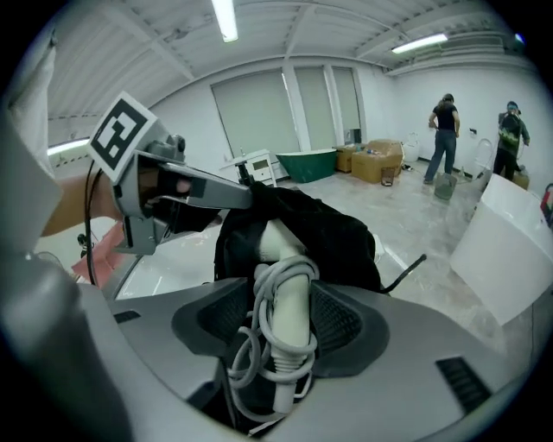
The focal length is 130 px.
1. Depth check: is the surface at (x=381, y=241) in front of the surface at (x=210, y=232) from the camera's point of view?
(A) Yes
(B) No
B
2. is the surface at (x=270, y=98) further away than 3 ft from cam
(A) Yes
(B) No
A
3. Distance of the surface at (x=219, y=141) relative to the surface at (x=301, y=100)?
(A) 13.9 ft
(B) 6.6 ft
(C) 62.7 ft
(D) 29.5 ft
B
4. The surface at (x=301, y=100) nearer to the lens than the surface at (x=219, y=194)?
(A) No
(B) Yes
A
